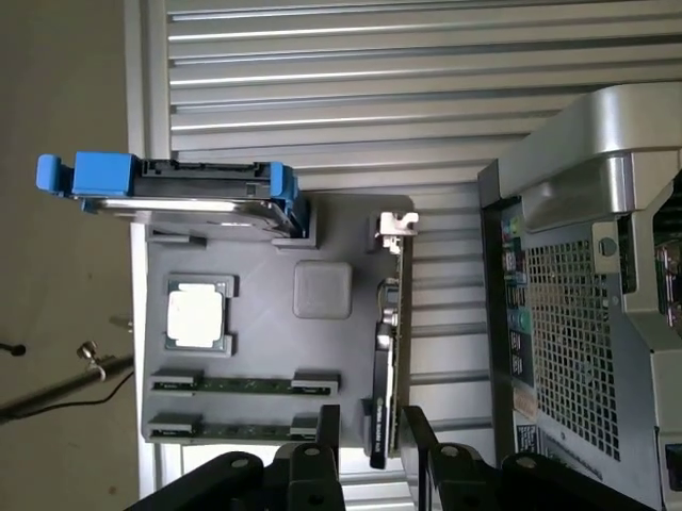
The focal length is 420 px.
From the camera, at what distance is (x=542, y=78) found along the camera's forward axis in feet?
1.169

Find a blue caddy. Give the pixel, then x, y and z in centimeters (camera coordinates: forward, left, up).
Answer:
[181, 197], at (19.7, 7.5, 3.0)

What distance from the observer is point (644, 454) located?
0.604 feet

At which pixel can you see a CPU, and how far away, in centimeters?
(197, 317), 33.0 centimeters

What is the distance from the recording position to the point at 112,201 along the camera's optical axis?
7.82 inches

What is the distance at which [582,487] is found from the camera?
0.085m

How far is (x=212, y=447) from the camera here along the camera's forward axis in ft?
1.139

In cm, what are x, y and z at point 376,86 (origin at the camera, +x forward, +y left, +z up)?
(35.7, -3.1, 14.9)

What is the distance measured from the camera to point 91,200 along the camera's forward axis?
0.660 ft

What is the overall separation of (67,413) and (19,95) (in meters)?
0.989

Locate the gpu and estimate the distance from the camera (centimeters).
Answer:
[383, 361], 26.4 centimeters

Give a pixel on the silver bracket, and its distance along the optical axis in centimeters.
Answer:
(395, 224), 21.7 centimeters

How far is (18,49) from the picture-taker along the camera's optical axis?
1.295 m

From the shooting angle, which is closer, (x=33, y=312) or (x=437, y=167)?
(x=437, y=167)

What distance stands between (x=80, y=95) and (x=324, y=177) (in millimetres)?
1288

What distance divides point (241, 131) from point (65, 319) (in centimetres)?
120.7

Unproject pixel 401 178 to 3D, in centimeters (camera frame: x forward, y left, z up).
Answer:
(35.5, -5.2, 7.0)

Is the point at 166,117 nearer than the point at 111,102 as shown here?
Yes

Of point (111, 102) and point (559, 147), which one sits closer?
point (559, 147)

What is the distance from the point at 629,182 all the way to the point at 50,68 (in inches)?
63.21

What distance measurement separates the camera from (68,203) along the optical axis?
50.33 inches

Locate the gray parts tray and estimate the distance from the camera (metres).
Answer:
(261, 346), 0.342 metres
